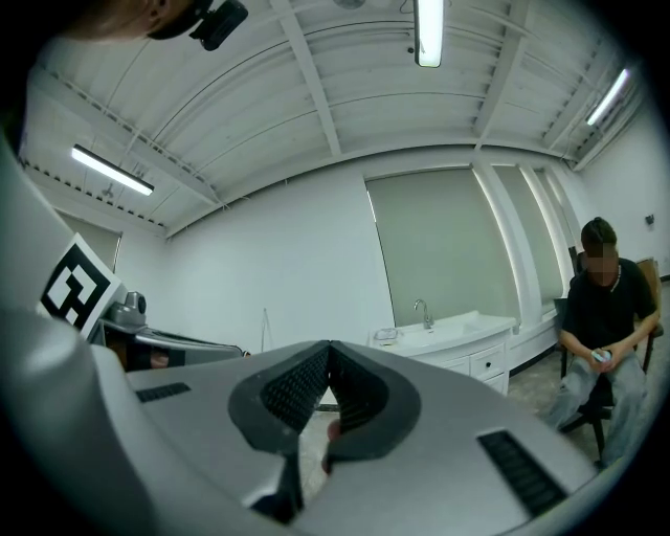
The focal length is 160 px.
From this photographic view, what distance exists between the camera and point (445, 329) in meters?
1.061

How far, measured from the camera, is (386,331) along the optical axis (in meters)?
1.165

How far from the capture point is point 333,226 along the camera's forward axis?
160.6 cm

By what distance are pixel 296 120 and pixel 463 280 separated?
7.701 feet

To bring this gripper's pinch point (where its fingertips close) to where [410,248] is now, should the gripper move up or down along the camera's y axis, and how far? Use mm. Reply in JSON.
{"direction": "up", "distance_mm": 236}

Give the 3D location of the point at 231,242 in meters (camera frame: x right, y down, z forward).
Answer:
(-1.368, -0.320, 1.902)

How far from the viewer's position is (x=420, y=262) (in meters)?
1.508

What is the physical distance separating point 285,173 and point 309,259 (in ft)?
3.627

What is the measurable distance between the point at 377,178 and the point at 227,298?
93.80 inches

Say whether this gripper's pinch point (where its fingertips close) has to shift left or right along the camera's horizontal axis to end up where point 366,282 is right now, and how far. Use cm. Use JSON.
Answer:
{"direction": "right", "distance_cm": 30.6}

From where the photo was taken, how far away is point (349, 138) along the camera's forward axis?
59.15 inches

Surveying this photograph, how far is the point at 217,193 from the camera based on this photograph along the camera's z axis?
6.236ft

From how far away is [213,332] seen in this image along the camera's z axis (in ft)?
5.551

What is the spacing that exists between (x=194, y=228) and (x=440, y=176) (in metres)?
3.887

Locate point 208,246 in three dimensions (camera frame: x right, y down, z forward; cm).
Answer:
(-188.1, -29.6, 201.6)

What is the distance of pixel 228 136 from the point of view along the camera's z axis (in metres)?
1.212

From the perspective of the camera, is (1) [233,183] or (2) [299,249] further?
(1) [233,183]

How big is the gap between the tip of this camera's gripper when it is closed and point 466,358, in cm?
113.9

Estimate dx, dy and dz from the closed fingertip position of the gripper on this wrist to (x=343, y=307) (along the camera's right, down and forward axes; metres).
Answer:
(0.097, 0.322, 1.311)

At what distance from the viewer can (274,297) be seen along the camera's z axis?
1.589 meters

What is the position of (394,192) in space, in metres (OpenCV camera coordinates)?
(0.713, -0.879, 1.714)

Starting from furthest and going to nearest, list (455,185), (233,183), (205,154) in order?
(233,183), (455,185), (205,154)

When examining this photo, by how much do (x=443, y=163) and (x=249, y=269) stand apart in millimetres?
2755

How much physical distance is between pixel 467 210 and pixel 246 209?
2.809 metres

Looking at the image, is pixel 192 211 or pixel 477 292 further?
pixel 192 211

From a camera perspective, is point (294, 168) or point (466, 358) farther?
point (294, 168)

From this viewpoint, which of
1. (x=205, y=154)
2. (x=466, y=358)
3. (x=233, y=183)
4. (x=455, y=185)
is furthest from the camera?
(x=233, y=183)
